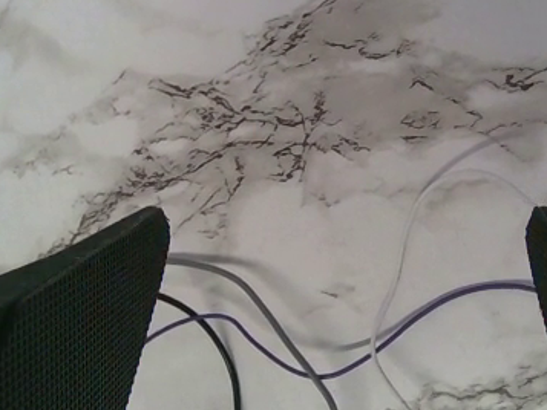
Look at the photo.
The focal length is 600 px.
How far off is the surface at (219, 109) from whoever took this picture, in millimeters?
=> 248 mm
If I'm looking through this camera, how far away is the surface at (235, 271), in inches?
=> 10.0 in
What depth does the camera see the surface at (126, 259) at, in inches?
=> 5.1 in
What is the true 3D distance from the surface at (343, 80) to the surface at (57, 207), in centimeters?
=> 14.8 cm
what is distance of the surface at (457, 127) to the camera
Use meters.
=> 0.207 m
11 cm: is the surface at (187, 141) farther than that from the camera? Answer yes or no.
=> yes
